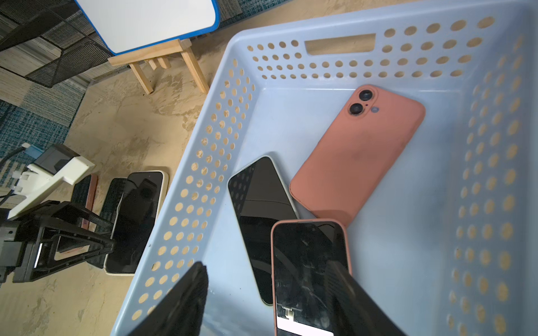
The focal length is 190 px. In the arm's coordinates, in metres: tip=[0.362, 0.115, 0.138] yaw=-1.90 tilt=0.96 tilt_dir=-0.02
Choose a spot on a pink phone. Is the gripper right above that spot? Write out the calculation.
Pink phone: pixel (358, 154)
Where the gripper would land: (310, 267)
Offset right in the image ≈ 0.060 m
Offset up in the image ≈ 0.103 m
Image right, in the arm's axes = (cos(yaw), sin(yaw)) = (cos(-1.90), sin(-1.90)) = (-0.323, -0.946)
Image up, in the arm's axes = (-sin(yaw), cos(yaw)) = (0.946, -0.323)
Move = offset right × image right + offset up × image up = 0.060 × (-0.323, -0.946) + 0.103 × (0.946, -0.323) = (0.078, -0.090) m
New position = tip + move = (0.362, 0.115) + (0.078, -0.090) = (0.440, 0.025) m
Distance to move = √(0.078² + (-0.090)²) = 0.119 m
Lined up (within 0.02 m)? 0.119 ≥ 0.02, so no
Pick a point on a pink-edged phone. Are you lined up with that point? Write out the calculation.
Pink-edged phone: pixel (308, 255)
Where the gripper would land: (310, 267)
Offset right in the image ≈ -0.001 m
Offset up in the image ≈ 0.009 m
Image right, in the arm's axes = (cos(yaw), sin(yaw)) = (cos(-1.90), sin(-1.90)) = (-0.323, -0.946)
Image up, in the arm's axes = (-sin(yaw), cos(yaw)) = (0.946, -0.323)
Move = offset right × image right + offset up × image up = -0.001 × (-0.323, -0.946) + 0.009 × (0.946, -0.323) = (0.009, -0.002) m
New position = tip + move = (0.362, 0.115) + (0.009, -0.002) = (0.371, 0.113) m
Distance to move = √(0.009² + (-0.002)²) = 0.009 m
Lined up (within 0.02 m)? 0.009 < 0.02, so yes
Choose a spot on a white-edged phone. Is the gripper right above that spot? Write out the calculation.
White-edged phone: pixel (262, 215)
Where the gripper would land: (310, 267)
Offset right in the image ≈ -0.054 m
Offset up in the image ≈ 0.051 m
Image right, in the arm's axes = (cos(yaw), sin(yaw)) = (cos(-1.90), sin(-1.90)) = (-0.323, -0.946)
Image up, in the arm's axes = (-sin(yaw), cos(yaw)) = (0.946, -0.323)
Move = offset right × image right + offset up × image up = -0.054 × (-0.323, -0.946) + 0.051 × (0.946, -0.323) = (0.066, 0.035) m
New position = tip + move = (0.362, 0.115) + (0.066, 0.035) = (0.428, 0.150) m
Distance to move = √(0.066² + 0.035²) = 0.075 m
Lined up (within 0.02 m)? 0.075 ≥ 0.02, so no
